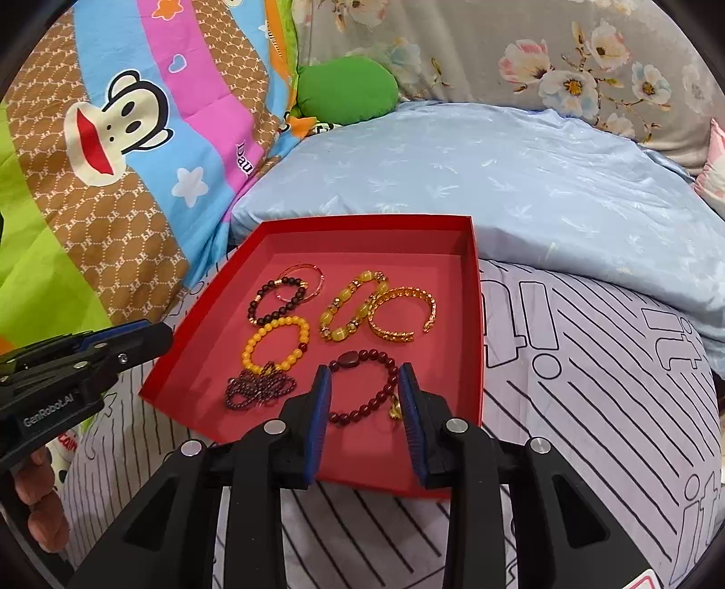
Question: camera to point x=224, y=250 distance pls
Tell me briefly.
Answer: The depth is 399 mm.

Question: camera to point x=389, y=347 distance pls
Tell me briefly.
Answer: The depth is 220 mm.

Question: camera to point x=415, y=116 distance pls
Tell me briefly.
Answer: The depth is 688 mm.

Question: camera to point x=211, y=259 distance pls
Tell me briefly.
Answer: The depth is 384 mm.

